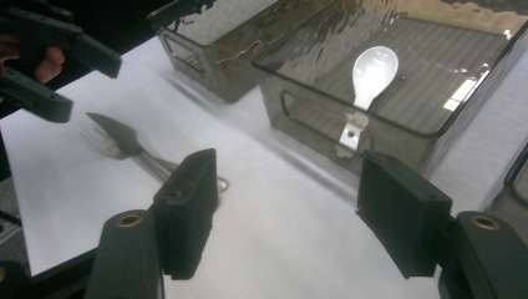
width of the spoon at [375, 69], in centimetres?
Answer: 4 centimetres
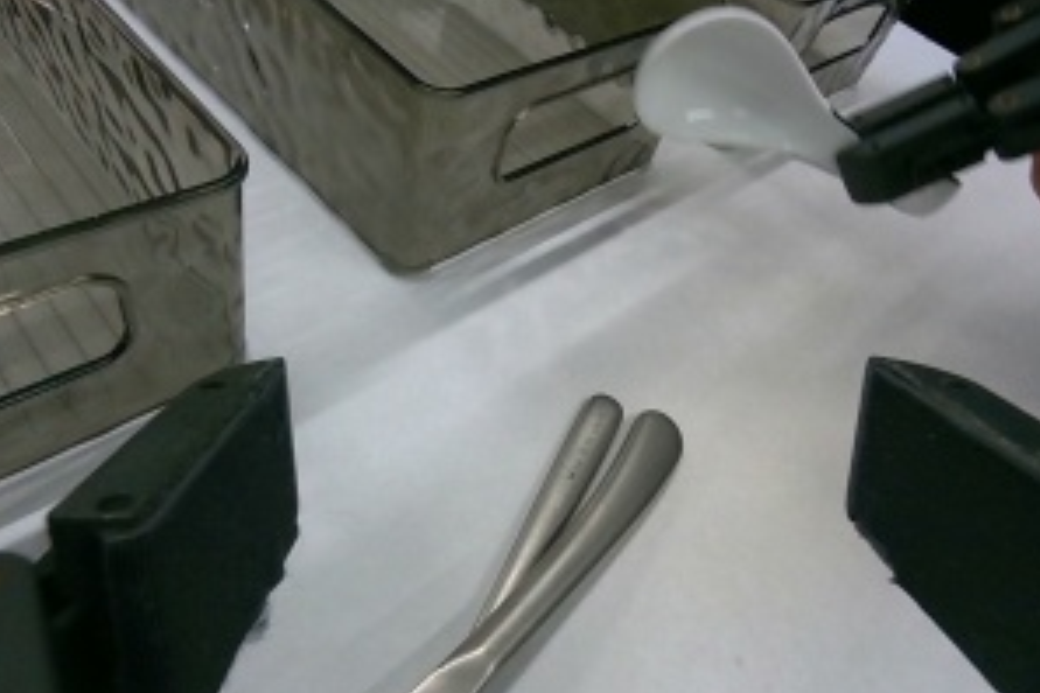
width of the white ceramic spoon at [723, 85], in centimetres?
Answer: 4 centimetres
